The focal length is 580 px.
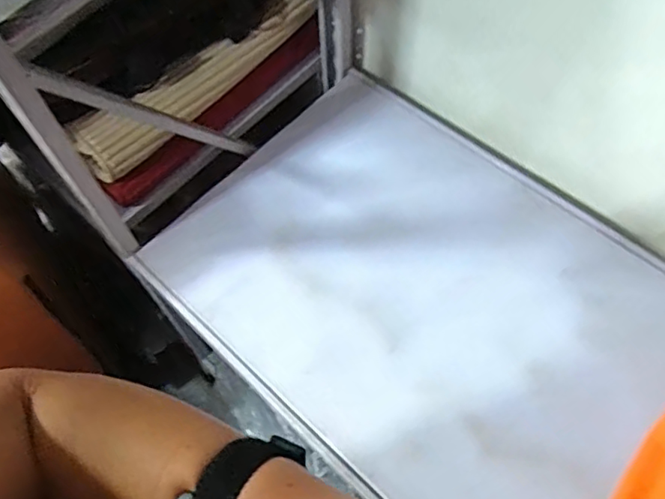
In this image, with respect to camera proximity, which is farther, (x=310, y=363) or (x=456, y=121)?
(x=456, y=121)

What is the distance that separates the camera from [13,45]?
1.782ft

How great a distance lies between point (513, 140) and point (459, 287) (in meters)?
0.271

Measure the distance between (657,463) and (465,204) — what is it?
0.607 meters

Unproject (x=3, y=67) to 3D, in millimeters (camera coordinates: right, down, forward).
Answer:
(-329, -182, 556)

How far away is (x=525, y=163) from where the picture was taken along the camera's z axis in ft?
2.969

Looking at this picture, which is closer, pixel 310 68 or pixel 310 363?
pixel 310 363

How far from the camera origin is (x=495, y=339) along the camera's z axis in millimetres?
730

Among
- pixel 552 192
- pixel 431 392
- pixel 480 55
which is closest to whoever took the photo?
pixel 431 392

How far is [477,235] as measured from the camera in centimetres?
82.6

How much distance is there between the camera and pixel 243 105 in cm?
94.2

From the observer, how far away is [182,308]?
0.810 metres

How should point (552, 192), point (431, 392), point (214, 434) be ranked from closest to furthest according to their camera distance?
point (214, 434), point (431, 392), point (552, 192)

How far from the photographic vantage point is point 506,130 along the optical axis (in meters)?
0.895

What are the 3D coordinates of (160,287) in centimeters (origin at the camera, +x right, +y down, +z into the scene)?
(-24.9, 5.4, 81.6)

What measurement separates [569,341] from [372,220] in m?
0.298

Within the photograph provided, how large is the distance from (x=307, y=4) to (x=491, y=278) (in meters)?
0.531

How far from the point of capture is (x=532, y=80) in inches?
31.89

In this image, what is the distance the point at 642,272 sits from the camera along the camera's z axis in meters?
0.775

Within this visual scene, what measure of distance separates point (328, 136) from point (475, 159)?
23.9cm

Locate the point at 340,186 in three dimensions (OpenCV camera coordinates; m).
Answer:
(0.012, -0.093, 0.857)

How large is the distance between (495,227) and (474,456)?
32.3cm

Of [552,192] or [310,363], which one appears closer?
[310,363]
